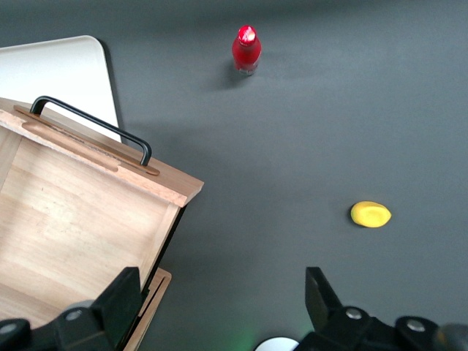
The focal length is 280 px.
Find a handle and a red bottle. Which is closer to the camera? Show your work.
Handle: pixel (38, 105), depth ≈ 36.8 cm
Red bottle: pixel (246, 45), depth ≈ 43.6 cm
Compare the depths: 36.8 < 43.6
Closer: handle
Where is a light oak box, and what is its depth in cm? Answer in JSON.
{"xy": [86, 213], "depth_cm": 44.4}
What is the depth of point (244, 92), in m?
0.611
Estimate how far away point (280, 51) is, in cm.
59.7
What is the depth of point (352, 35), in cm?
59.1
